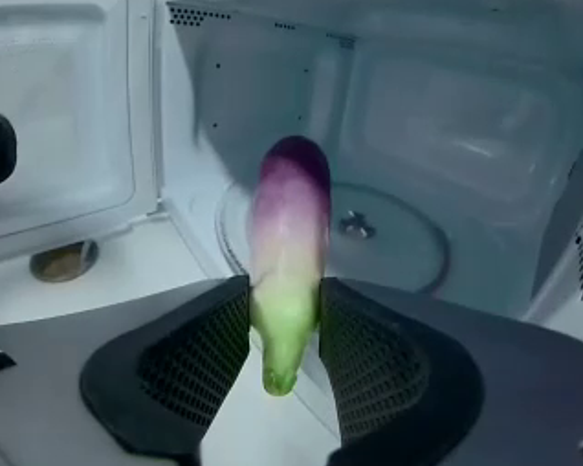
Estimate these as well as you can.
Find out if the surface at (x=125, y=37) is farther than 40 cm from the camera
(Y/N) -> N
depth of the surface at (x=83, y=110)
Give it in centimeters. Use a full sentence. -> From where the picture was taken, the surface at (x=83, y=110) is about 18.6 cm away.
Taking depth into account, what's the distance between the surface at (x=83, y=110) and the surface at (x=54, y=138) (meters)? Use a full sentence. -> In the real scene, the surface at (x=83, y=110) and the surface at (x=54, y=138) are separated by 0.035 m, point to point.
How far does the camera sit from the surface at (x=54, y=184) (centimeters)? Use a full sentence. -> The surface at (x=54, y=184) is at a depth of 20.3 cm.
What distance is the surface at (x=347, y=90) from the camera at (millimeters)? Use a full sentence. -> The distance between the lens and the surface at (x=347, y=90) is 355 mm.
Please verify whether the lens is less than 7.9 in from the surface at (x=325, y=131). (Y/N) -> N
